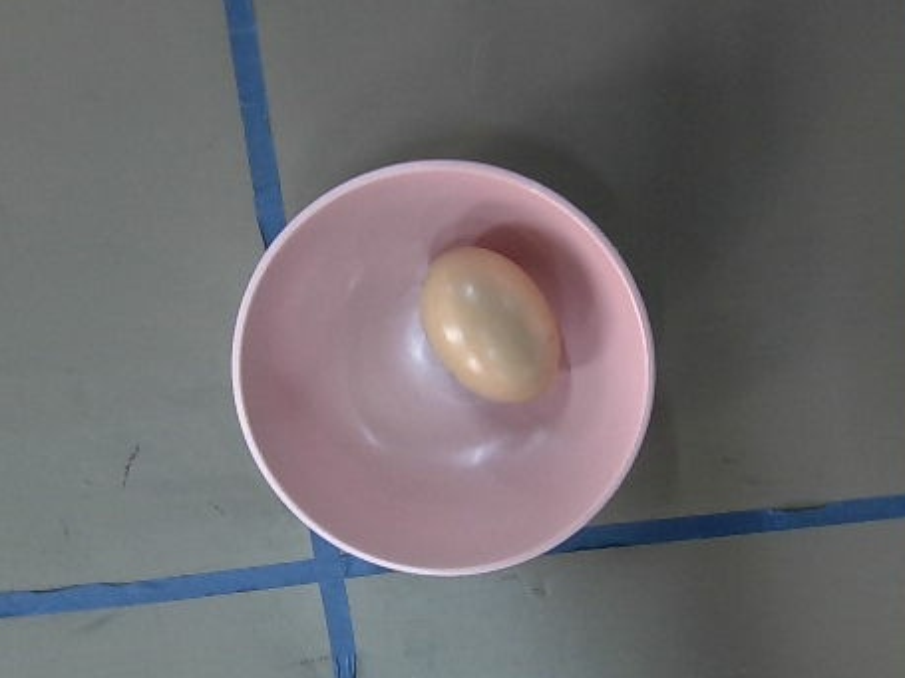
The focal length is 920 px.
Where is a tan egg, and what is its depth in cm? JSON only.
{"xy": [492, 331], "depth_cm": 31.0}
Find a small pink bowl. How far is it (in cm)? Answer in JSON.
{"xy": [430, 480], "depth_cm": 33.8}
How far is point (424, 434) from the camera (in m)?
0.344
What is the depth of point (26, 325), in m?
0.345
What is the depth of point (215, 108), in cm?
32.9
